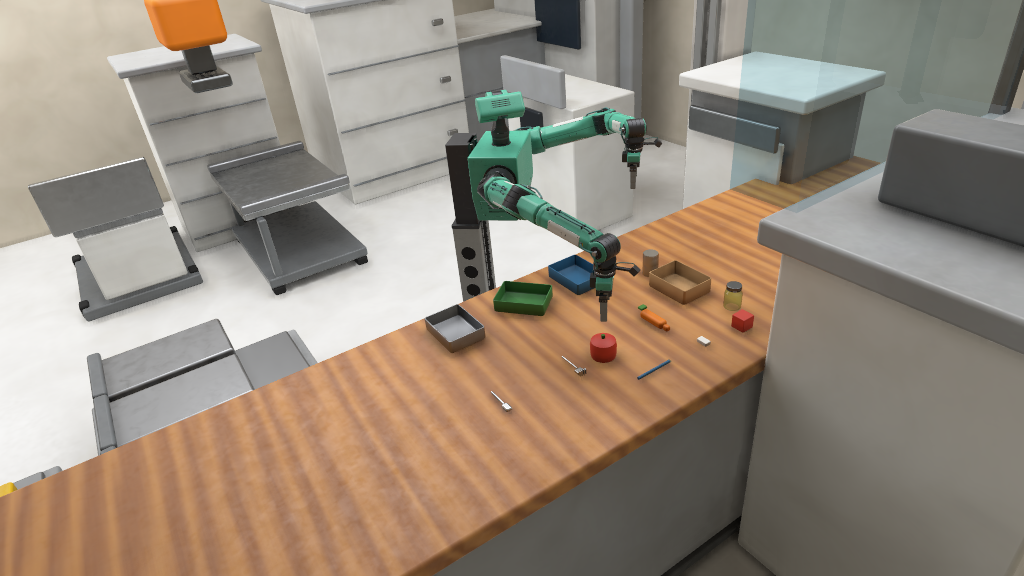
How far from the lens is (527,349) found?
7.037 feet

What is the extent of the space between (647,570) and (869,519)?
0.751 metres

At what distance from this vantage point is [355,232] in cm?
510.0

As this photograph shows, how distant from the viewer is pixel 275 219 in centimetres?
512.8

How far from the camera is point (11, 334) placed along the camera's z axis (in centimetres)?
424.0

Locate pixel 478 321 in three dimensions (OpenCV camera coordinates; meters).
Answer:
(-0.115, 0.115, 2.221)

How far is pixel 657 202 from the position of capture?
508.8 cm

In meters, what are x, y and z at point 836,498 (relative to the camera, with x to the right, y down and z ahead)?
(0.985, 0.639, 1.958)

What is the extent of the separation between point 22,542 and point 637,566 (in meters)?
1.793

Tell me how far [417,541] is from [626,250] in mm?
1514

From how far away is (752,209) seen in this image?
2868mm

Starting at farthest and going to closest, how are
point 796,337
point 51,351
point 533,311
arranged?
point 51,351, point 533,311, point 796,337

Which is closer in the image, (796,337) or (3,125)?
(796,337)

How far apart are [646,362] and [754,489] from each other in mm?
679

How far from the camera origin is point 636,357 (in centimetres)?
206.0

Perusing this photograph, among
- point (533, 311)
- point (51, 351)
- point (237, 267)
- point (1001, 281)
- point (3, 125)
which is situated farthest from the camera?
point (3, 125)

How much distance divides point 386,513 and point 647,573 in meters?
1.111

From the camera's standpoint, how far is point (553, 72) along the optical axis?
4.113 meters

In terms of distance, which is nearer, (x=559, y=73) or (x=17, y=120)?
(x=559, y=73)

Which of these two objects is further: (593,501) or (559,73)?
(559,73)

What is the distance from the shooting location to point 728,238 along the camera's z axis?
8.740 feet

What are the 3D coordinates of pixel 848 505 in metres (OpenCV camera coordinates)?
(1.005, 0.650, 1.928)

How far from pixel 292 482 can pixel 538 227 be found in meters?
3.403
